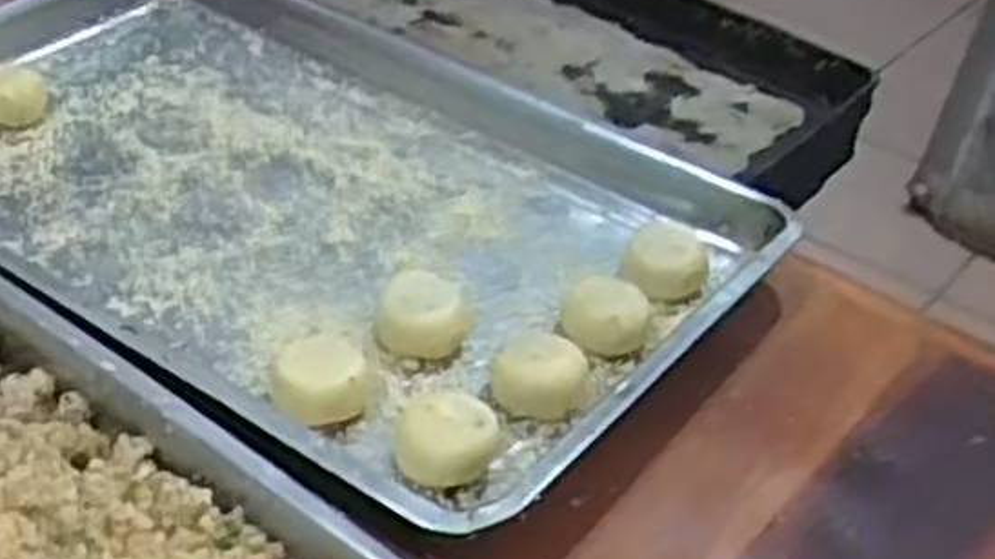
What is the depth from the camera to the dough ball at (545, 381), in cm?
70.5
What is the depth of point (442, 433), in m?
0.635
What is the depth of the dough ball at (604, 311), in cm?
75.6
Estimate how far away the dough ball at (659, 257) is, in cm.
80.6
